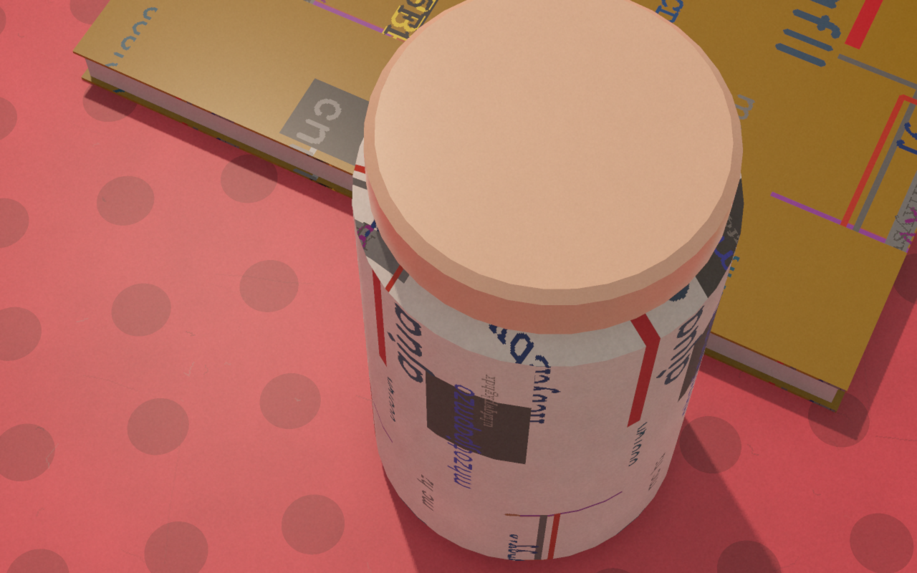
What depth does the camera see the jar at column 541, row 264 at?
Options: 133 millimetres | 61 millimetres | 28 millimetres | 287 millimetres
287 millimetres
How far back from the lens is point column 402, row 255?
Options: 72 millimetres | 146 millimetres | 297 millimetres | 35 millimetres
297 millimetres
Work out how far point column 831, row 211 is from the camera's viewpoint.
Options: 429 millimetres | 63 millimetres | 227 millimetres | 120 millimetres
429 millimetres
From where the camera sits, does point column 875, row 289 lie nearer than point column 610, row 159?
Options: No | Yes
No
